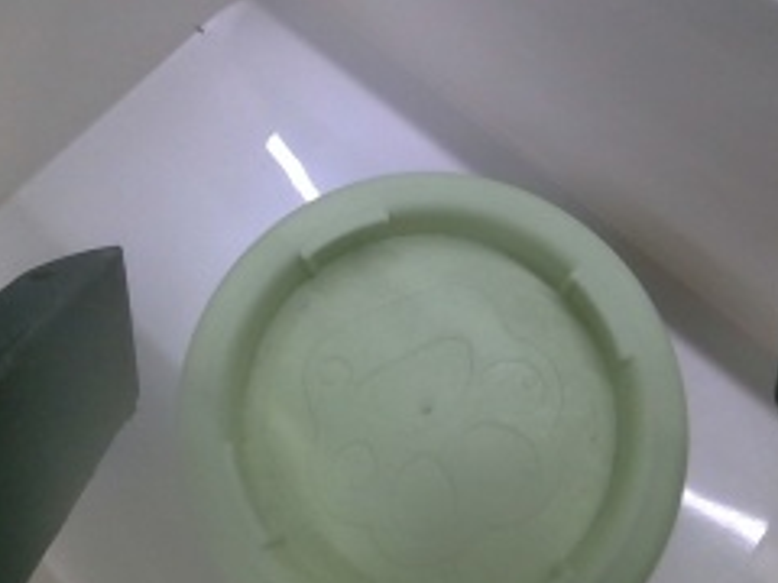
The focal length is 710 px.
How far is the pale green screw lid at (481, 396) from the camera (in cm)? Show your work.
Actual span ≈ 7.9 cm
Edge pixels: (183, 396), (682, 396)
Span in pixels = 682 - 183 = 499 px
Distance from the camera = focal length * actual span / span in pixels = 710 * 7.9 / 499 = 11.2 cm
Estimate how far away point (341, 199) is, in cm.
12.3
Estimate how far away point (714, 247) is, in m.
0.16
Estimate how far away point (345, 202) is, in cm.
12.2
